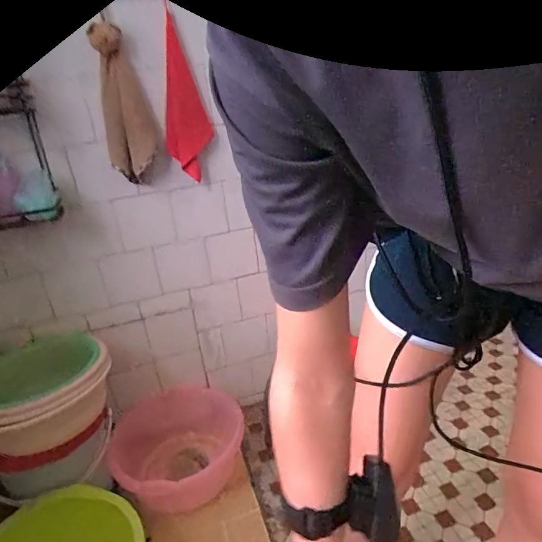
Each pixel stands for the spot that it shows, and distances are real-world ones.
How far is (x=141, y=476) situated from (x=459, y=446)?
1.004 meters

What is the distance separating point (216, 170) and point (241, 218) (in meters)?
0.167

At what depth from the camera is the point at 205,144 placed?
1.225 m

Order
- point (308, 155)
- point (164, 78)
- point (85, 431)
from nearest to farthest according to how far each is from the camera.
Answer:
1. point (308, 155)
2. point (85, 431)
3. point (164, 78)

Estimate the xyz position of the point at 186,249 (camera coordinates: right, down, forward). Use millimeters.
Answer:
(-259, -66, 1302)

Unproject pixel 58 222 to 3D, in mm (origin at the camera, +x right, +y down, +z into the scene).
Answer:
(-572, -132, 1144)

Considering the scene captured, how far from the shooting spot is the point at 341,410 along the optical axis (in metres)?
0.364

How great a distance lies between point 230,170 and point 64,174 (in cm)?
45.4

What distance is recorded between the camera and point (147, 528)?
1.019m

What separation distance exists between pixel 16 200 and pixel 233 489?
37.95 inches

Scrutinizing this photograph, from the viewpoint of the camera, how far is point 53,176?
3.685ft

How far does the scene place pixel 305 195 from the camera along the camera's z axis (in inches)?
11.10

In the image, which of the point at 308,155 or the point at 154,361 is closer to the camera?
the point at 308,155

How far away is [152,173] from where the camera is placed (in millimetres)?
1162

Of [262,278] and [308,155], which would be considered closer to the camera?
[308,155]

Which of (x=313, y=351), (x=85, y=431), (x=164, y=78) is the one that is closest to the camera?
(x=313, y=351)

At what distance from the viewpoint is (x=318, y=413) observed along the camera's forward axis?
35.7cm

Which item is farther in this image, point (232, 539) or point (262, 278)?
point (262, 278)

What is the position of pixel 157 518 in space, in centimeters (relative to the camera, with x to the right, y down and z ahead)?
(-28.0, 61.0, 104.8)

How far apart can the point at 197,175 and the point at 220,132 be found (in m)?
0.145

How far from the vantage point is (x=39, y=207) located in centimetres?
112.2

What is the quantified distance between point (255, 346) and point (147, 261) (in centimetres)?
47.1

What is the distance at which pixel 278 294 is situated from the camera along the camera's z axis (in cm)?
33.7
